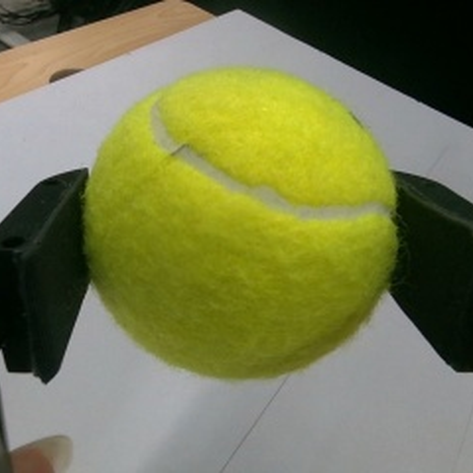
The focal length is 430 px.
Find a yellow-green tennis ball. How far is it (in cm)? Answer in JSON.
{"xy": [239, 194], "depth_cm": 7.6}
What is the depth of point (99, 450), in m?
0.192
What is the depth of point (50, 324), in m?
0.081
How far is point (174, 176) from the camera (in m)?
0.078
